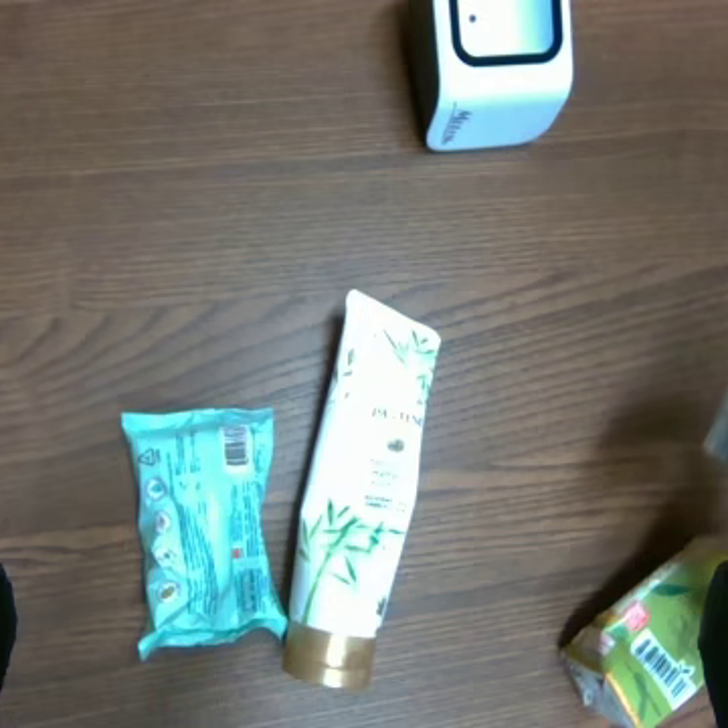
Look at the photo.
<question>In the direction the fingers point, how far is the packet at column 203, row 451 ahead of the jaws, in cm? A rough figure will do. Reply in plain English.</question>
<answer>Measured along the approach axis, the fingertips are short of the packet at column 203, row 451 by 24cm.</answer>
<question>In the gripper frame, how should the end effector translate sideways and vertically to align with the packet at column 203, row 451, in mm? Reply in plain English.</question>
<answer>The in-plane displacement from the gripper axis to the packet at column 203, row 451 amounts to 81mm left and 132mm down.</answer>
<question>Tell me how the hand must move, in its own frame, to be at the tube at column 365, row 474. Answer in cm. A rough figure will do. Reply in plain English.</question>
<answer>Measured from the fingertips in the gripper's own frame, the tube at column 365, row 474 lies 1cm right, 14cm down and 23cm forward.</answer>
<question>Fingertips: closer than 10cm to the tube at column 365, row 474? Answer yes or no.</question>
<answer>No.</answer>
